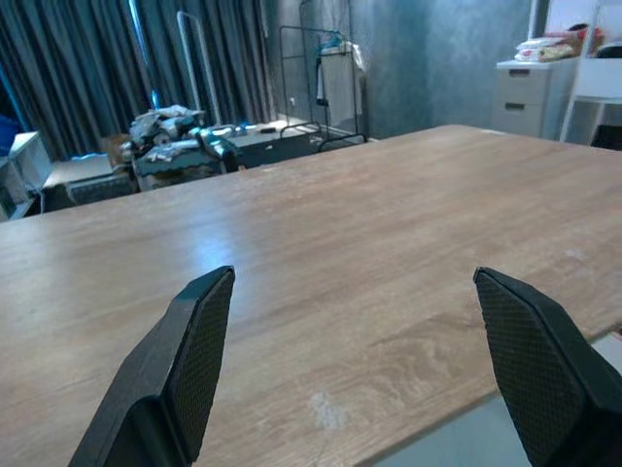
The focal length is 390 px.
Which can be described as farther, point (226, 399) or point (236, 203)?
point (236, 203)

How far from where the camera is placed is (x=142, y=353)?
7.1 centimetres

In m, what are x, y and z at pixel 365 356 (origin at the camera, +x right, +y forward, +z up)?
(0.039, 0.275, -0.090)

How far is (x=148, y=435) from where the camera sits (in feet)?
0.21

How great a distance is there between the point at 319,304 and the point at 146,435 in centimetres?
27.4

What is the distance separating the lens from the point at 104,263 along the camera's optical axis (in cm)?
44.0

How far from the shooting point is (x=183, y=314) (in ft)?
0.26

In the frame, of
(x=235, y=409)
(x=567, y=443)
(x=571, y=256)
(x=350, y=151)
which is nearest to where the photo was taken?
(x=567, y=443)

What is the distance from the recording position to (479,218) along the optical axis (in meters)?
0.46

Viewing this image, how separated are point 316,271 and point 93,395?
0.20 meters

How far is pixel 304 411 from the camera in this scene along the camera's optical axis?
0.24 meters

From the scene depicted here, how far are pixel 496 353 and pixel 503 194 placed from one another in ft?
1.58

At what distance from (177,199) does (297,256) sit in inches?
11.25

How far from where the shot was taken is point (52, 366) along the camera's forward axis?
0.29m

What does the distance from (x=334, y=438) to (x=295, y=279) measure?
0.17 meters

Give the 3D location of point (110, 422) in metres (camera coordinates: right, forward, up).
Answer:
(-0.031, 0.060, -0.030)

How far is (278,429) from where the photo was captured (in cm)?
22.9

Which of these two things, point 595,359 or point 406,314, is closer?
point 595,359

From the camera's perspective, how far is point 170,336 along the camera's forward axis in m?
0.07

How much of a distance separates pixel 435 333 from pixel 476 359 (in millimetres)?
33

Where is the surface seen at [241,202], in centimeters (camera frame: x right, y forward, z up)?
(-10.0, 57.6, 3.6)

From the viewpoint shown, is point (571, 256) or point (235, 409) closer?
point (235, 409)

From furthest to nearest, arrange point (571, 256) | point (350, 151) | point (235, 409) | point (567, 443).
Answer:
point (350, 151) > point (571, 256) > point (235, 409) > point (567, 443)
